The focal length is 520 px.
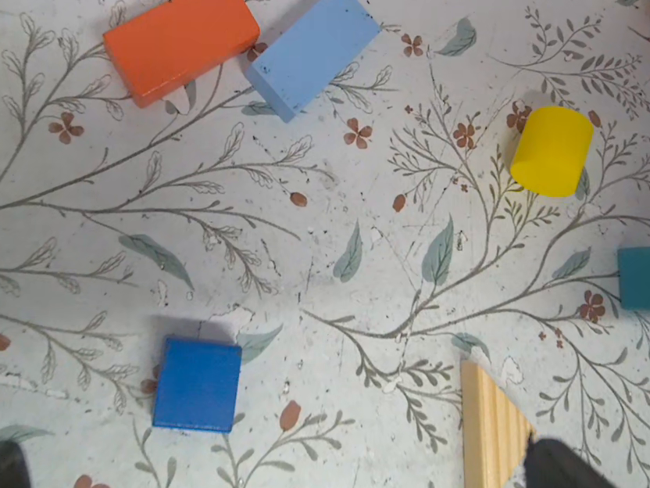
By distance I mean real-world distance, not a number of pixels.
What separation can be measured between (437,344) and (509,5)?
17.4 centimetres

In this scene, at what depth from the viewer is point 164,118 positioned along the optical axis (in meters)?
0.22

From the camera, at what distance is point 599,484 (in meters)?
0.09

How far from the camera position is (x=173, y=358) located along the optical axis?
0.20 m

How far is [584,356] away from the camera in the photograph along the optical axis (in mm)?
281

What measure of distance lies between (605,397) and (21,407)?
0.27 metres

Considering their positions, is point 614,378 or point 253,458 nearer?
point 253,458

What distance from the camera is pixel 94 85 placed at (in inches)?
8.18

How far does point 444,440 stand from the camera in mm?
252

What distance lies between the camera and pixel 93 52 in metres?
0.21

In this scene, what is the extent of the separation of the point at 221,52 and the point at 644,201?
242 mm

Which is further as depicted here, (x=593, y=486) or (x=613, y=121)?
(x=613, y=121)

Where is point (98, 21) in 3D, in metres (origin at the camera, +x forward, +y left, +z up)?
(0.209, 0.098, 0.089)

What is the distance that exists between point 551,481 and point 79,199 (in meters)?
0.18

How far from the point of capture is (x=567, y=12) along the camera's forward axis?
29.5 cm

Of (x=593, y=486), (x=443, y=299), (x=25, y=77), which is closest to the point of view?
(x=593, y=486)

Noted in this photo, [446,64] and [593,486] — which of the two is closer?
[593,486]

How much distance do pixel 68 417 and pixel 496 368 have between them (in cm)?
18.7

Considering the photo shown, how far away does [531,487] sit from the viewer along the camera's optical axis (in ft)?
0.34

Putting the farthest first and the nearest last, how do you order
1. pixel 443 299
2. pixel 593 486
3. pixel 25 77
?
pixel 443 299
pixel 25 77
pixel 593 486

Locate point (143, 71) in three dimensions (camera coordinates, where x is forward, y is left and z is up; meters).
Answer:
(0.201, 0.074, 0.065)

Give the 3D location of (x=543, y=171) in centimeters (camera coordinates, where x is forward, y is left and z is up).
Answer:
(25.5, -10.1, 3.4)
